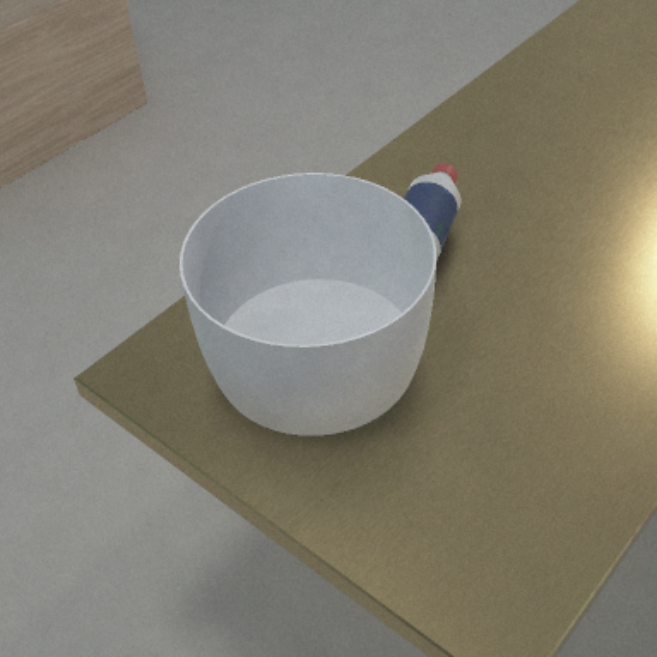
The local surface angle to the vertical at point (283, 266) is 11 deg.
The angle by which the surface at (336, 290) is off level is 1 deg.
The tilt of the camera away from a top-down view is 43 deg.
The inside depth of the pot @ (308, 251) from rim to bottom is 0.128 meters.
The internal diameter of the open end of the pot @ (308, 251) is 0.220 meters.
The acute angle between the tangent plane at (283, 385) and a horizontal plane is 87 deg.
